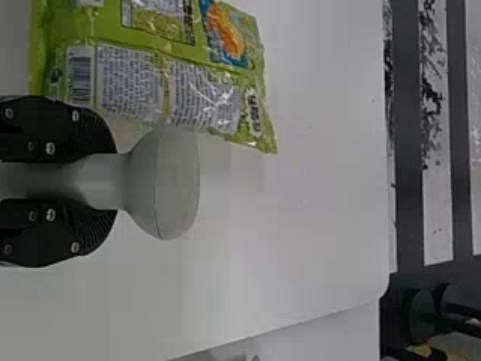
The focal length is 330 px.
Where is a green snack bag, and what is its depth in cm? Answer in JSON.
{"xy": [152, 62], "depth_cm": 26.2}
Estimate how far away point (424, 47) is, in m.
2.195
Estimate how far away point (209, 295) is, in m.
0.353
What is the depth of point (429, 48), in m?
2.229
